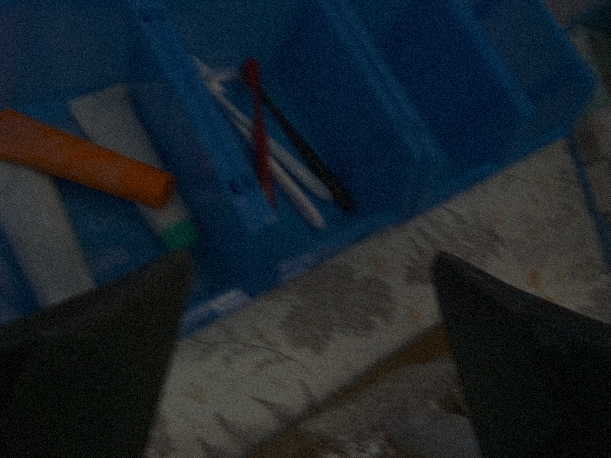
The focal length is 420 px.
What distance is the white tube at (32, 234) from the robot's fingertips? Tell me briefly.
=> 23.9 cm, roughly.
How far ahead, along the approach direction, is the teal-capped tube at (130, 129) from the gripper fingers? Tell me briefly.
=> Around 18.8 cm forward.
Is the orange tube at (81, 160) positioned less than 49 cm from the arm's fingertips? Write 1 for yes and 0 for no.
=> 1
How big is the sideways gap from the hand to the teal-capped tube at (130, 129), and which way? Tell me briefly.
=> For the teal-capped tube at (130, 129): 15.4 cm to the left.
